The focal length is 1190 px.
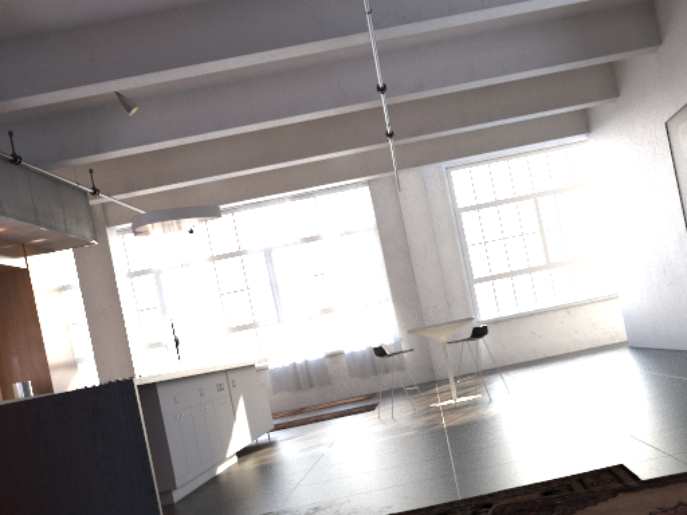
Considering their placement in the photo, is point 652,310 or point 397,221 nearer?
point 652,310

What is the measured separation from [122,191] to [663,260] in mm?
7153

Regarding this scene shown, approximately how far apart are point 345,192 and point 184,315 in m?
3.63

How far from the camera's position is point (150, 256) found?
2192cm

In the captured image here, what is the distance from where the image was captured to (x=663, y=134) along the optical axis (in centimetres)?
1365

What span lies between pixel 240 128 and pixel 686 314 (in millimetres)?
5768

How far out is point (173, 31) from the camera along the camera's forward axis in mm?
10321

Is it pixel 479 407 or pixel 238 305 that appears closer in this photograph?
pixel 479 407

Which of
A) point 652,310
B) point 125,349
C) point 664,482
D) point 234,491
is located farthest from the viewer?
point 125,349

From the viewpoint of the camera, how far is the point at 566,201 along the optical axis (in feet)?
71.0

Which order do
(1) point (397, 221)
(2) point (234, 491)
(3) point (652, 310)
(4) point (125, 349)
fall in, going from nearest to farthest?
1. (2) point (234, 491)
2. (3) point (652, 310)
3. (4) point (125, 349)
4. (1) point (397, 221)

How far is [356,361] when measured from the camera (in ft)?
69.7

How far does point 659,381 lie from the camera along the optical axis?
10.7 metres

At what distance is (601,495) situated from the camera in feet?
16.5

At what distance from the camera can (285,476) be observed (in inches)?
361

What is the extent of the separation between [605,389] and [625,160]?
19.4 feet

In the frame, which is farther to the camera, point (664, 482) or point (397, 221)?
point (397, 221)

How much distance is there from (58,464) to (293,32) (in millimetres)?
4282

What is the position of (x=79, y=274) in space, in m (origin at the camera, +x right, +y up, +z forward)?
(-4.04, -0.28, 18.96)

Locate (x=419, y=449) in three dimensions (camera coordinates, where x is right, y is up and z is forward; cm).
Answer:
(58, -148, 904)

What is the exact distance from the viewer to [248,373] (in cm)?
1343

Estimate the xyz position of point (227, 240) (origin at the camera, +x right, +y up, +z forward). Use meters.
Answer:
(-2.07, 0.29, 21.84)

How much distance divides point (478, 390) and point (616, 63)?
470 centimetres
